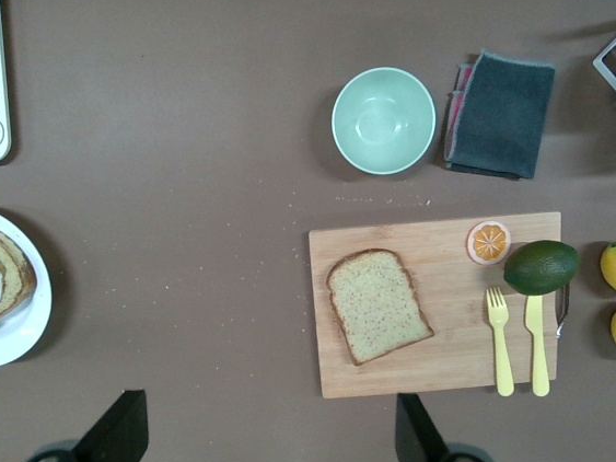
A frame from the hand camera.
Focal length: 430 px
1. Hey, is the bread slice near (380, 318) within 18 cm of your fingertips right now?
No.
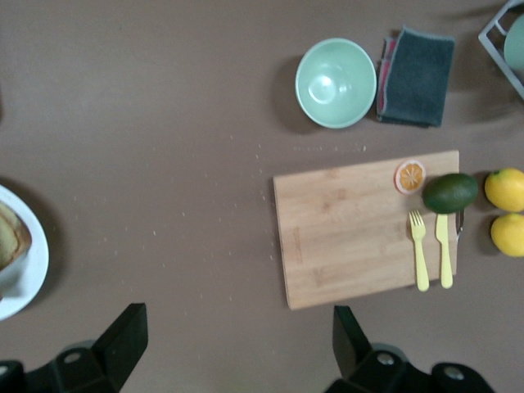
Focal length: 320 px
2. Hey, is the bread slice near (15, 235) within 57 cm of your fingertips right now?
Yes.
